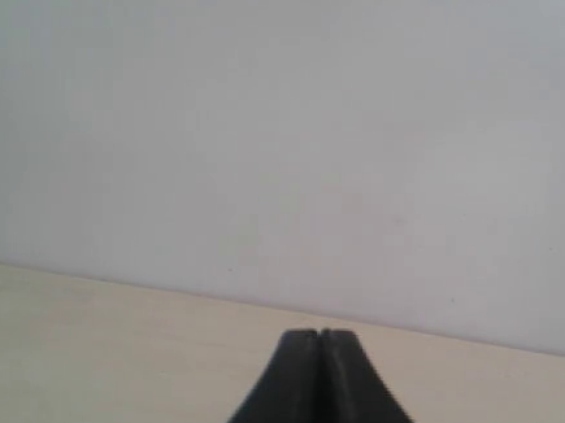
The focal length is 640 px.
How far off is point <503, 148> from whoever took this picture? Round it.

Roughly 65 cm.

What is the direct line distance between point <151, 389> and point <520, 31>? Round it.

Roughly 47 cm.

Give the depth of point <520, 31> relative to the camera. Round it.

Roughly 60 cm.

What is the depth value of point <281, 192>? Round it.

Roughly 68 cm.

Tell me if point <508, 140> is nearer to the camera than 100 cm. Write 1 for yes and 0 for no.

1

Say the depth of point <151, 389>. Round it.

Roughly 54 cm.

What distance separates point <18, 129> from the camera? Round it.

Roughly 67 cm.

